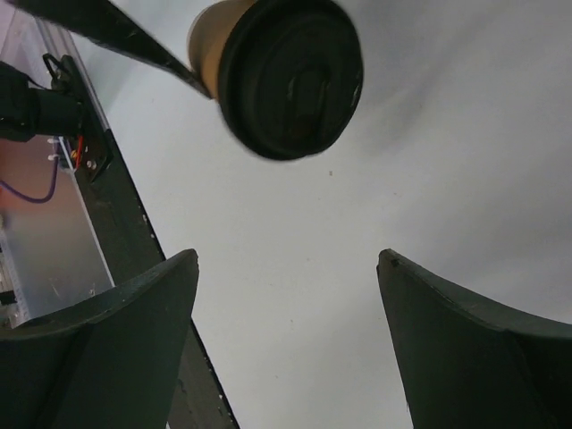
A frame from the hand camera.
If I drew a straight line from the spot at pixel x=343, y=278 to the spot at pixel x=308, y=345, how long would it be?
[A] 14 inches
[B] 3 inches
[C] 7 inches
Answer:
[B]
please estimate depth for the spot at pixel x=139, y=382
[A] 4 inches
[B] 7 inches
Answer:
[A]
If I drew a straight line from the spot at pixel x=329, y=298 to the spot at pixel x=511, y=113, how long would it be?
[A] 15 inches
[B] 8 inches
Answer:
[B]
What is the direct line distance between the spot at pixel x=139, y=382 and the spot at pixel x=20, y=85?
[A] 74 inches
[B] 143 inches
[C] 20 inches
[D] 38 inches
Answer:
[C]
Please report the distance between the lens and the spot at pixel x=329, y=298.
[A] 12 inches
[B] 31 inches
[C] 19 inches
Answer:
[A]
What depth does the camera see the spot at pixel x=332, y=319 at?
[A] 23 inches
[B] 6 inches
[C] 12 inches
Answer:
[C]
